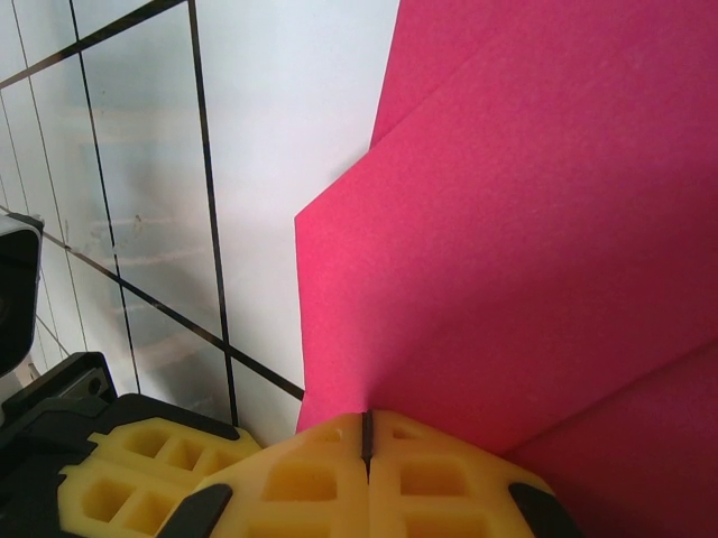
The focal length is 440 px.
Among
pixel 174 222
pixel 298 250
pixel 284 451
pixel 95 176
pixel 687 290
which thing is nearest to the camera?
pixel 687 290

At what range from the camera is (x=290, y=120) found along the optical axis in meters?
0.10

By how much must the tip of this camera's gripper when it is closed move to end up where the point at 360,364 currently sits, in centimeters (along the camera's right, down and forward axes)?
(-0.2, -1.5, 0.0)

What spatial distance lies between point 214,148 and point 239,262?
1.24 inches

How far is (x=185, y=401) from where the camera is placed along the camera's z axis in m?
0.18

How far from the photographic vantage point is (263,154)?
0.341 ft

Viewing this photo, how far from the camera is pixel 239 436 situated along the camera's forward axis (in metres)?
0.14

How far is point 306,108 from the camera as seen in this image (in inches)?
3.55

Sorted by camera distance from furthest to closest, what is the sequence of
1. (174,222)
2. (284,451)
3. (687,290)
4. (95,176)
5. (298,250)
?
1. (95,176)
2. (174,222)
3. (298,250)
4. (284,451)
5. (687,290)

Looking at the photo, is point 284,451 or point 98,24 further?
point 98,24

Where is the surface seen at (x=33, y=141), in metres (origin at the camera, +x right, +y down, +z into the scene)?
(-0.205, -0.083, 0.276)

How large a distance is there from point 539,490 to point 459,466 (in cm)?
1.2

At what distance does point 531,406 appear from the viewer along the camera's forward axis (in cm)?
6.6

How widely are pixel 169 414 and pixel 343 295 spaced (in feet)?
0.26

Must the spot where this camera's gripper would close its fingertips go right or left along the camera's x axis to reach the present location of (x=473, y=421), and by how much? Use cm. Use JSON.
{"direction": "right", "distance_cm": 1.7}

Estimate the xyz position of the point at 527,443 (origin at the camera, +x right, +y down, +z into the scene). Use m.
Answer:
(0.026, 0.026, 0.069)

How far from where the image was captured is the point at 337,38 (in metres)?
0.08

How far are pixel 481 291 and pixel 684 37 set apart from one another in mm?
39

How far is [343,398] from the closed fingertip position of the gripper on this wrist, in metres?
0.01

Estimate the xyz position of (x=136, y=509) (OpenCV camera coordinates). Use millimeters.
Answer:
(-53, 56, 105)

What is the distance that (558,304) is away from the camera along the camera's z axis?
6.1 centimetres

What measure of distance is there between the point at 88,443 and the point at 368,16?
0.12 metres

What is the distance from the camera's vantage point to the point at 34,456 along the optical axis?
0.12 m

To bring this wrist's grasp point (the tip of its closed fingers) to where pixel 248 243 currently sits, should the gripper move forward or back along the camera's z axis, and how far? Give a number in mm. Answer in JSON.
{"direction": "forward", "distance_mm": 25}

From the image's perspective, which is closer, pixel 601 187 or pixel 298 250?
pixel 601 187

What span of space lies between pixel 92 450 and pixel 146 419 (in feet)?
0.05

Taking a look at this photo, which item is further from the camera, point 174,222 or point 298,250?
point 174,222
